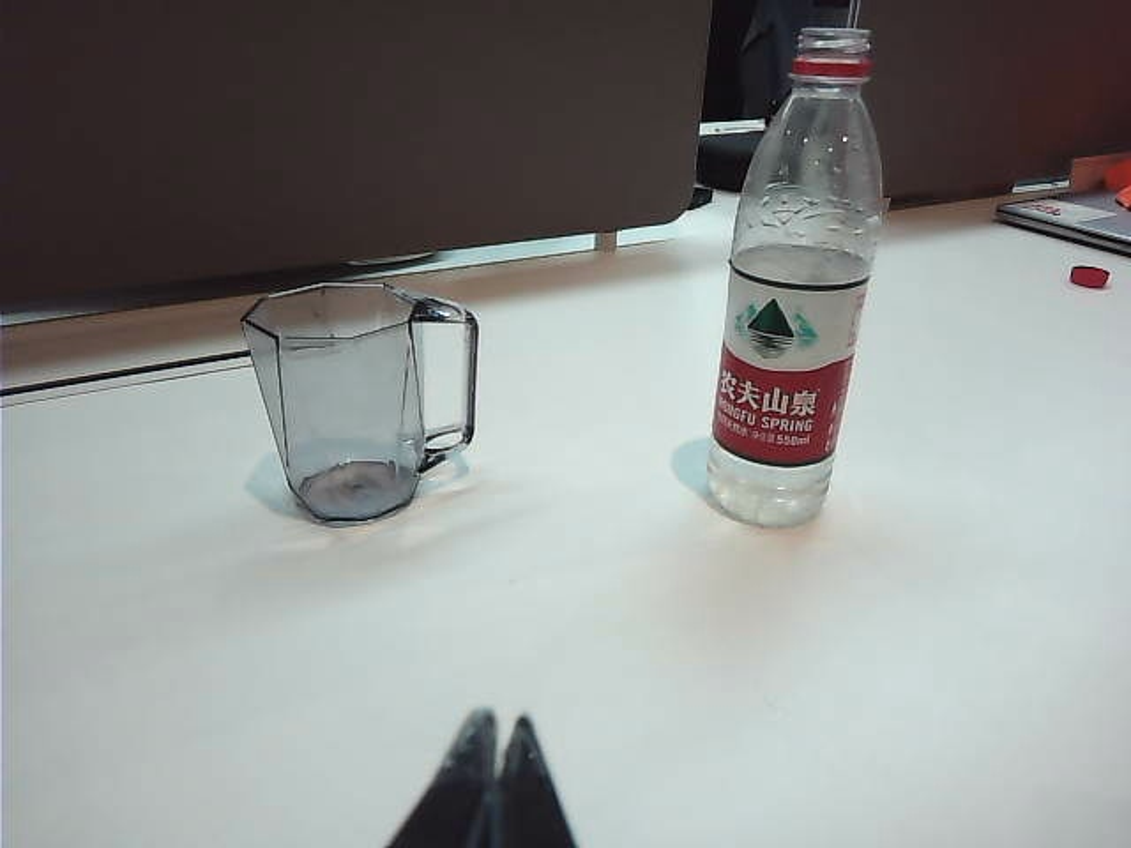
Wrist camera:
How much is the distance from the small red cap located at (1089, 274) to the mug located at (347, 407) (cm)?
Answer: 73.9 cm.
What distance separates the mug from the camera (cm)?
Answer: 37.5 cm.
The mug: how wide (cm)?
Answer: 10.6 cm.
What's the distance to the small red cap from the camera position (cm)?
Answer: 78.1 cm.
